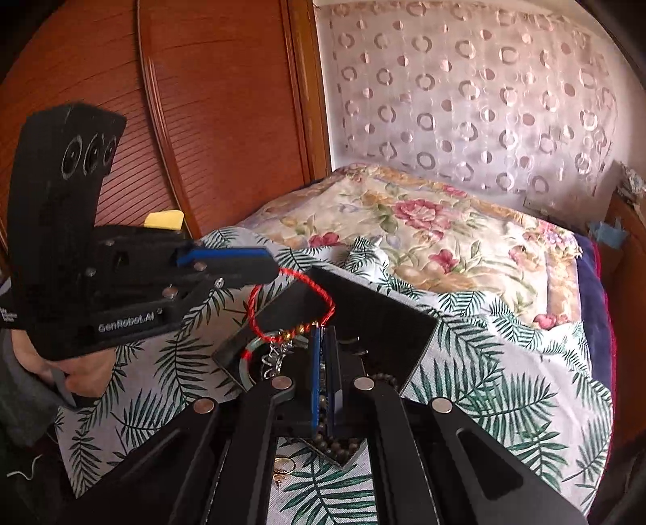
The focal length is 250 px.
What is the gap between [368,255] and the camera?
2.173 feet

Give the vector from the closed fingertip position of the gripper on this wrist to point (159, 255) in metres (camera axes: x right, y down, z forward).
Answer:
(-0.102, -0.047, 0.001)

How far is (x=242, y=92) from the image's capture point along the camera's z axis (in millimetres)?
797

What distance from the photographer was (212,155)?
2.714 feet

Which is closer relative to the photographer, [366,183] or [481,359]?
[481,359]

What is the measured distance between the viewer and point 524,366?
0.566 ft

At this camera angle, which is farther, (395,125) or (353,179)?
(395,125)

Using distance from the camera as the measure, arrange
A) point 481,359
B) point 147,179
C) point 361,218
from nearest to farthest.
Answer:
1. point 481,359
2. point 147,179
3. point 361,218

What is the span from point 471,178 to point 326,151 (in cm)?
130.6

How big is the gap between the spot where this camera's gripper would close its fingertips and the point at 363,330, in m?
0.10

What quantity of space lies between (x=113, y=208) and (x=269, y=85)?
2.726 ft

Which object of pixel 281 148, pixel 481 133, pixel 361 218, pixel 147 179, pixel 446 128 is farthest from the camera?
pixel 446 128

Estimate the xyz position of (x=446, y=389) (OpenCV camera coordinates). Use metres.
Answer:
(0.109, 0.102, 0.180)

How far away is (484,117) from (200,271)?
191.9 cm

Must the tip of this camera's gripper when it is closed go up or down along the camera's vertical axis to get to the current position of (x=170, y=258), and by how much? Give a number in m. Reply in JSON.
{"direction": "up", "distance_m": 0.045}

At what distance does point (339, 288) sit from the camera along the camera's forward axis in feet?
0.73

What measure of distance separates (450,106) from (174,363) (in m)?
1.99

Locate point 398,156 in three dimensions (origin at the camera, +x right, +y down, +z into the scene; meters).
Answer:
(0.626, -0.946, 1.814)

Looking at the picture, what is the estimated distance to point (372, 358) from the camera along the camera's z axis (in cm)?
20.6

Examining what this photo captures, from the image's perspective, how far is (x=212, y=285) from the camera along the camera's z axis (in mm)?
117

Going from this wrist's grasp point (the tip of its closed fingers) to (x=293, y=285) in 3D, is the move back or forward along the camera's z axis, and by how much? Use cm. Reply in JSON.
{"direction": "forward", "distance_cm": 9.4}

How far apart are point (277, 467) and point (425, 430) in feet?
0.49

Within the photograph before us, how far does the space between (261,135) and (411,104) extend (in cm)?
123.9

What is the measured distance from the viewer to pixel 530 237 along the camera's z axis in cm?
76.1

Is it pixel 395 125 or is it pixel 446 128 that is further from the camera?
pixel 395 125

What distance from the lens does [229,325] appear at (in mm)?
266

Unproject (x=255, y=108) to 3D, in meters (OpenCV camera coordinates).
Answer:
(-0.288, -0.708, 0.883)
